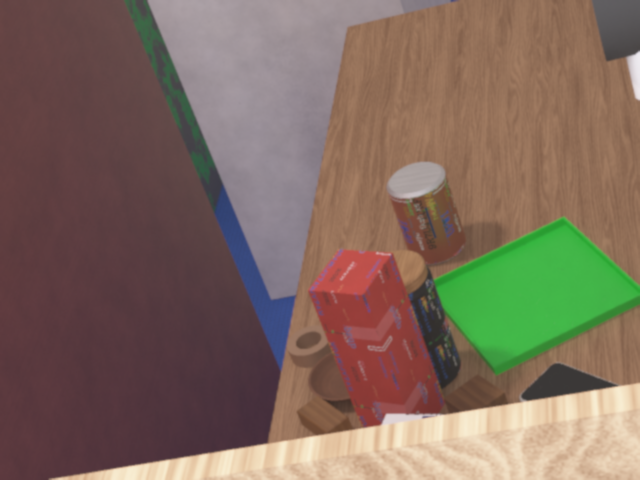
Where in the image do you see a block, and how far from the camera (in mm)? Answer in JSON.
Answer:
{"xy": [323, 418], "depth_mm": 1657}

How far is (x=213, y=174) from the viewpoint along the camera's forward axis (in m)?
3.81

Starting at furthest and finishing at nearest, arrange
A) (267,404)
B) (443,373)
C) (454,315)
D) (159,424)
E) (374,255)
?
(267,404) > (159,424) > (454,315) > (443,373) > (374,255)

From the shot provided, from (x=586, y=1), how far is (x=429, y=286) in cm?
86.1

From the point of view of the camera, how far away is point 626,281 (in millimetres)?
1720

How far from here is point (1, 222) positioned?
6.375 ft

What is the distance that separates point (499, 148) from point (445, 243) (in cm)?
24.8

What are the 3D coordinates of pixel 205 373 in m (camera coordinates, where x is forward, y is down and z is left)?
(2.556, 0.226, 0.194)

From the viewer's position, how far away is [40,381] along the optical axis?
1963 millimetres

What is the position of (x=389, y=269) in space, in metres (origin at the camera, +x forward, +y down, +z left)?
(1.536, 0.030, -0.071)

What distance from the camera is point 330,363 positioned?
175.3 centimetres

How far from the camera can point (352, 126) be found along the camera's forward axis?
2.22 m

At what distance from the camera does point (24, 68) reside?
2.10 m

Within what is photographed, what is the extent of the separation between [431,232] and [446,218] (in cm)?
2.5

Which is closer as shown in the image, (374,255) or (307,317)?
(374,255)

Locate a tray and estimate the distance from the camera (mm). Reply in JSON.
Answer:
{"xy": [534, 294], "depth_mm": 1753}

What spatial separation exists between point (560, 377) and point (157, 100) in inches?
46.19

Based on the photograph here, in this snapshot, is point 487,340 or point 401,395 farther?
point 487,340

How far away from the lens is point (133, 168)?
241.9 cm
